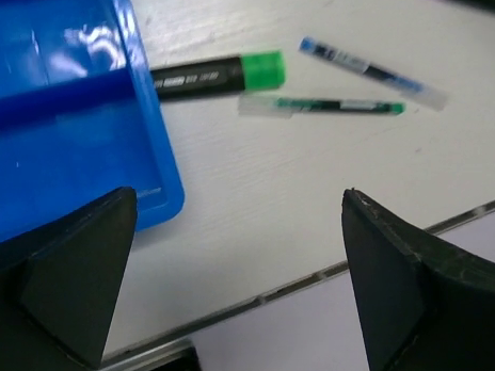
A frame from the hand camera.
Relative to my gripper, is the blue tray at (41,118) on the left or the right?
Left.
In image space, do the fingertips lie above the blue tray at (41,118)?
No.
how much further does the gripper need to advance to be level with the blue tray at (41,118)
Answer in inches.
4.6 inches.
